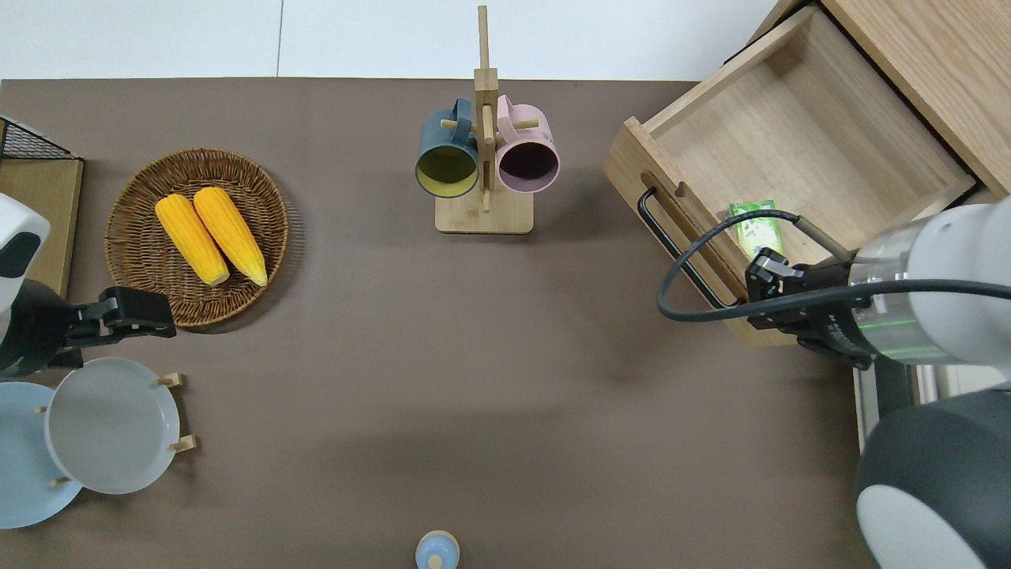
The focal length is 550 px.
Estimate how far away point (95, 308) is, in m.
0.426
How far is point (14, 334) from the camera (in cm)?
36.3
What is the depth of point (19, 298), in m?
0.371
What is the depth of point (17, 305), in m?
0.367
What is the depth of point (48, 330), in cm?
39.0
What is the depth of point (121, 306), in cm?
42.6
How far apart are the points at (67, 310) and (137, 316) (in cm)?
4.4
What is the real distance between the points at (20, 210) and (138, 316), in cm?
11.7
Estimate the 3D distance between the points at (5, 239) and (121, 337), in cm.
14.0
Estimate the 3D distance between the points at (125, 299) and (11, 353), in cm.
8.0
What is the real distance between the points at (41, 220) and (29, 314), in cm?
7.2
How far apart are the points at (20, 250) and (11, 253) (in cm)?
0.6
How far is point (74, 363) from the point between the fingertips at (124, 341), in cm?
4.4
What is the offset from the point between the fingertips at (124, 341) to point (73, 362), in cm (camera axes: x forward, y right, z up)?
-1.4, -3.8, -1.8
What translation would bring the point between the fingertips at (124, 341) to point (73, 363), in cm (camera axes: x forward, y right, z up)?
-1.4, -3.8, -1.8
